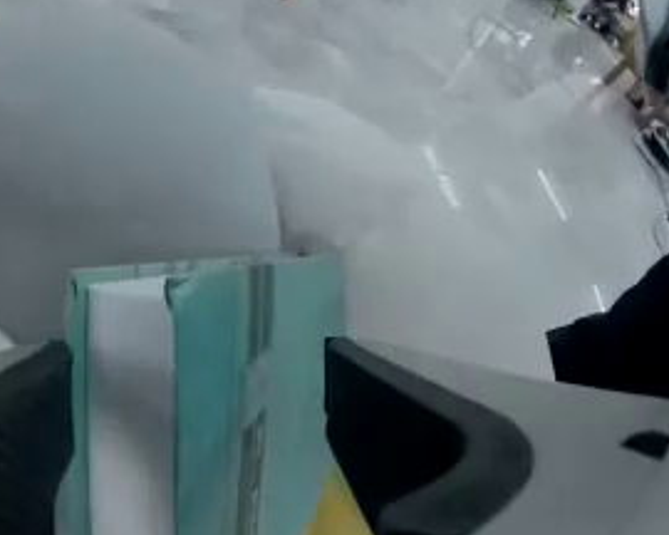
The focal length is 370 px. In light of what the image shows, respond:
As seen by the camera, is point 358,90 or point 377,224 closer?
point 377,224

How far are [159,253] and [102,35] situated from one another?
0.128 meters

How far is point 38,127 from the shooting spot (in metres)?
0.116

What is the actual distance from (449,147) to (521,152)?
13.50 inches

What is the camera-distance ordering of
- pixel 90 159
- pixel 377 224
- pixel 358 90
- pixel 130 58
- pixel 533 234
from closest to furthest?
pixel 90 159 < pixel 130 58 < pixel 377 224 < pixel 358 90 < pixel 533 234

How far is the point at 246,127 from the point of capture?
254 mm

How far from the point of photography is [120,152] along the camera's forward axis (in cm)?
15.2

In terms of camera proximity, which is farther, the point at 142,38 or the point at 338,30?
the point at 338,30

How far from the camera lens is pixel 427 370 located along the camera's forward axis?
0.262 feet

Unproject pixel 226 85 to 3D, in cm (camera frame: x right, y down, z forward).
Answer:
(-7.2, -13.0, 23.9)

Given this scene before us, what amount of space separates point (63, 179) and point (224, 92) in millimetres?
143

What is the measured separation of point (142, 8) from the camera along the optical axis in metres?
0.620

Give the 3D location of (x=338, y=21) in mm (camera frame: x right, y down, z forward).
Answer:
(54, -706, 971)

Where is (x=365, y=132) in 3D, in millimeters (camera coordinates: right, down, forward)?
(34, -126, 353)

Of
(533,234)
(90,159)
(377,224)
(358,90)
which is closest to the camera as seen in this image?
(90,159)

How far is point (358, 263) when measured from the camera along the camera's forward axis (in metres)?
0.327

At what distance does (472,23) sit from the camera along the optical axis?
4.958ft

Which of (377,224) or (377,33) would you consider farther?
(377,33)

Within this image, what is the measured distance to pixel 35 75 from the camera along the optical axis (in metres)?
0.113

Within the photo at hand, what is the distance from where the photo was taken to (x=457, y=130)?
98.9 centimetres

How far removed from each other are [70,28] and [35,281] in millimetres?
135

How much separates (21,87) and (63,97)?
0.81 inches

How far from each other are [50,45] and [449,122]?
3.329 ft
